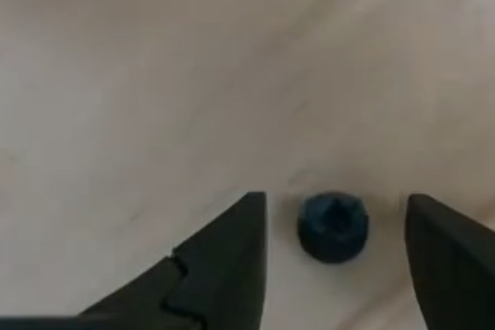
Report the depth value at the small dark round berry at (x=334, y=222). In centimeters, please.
12
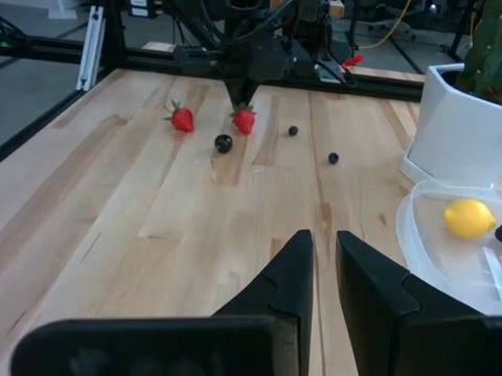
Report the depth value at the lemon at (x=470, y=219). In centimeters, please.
37
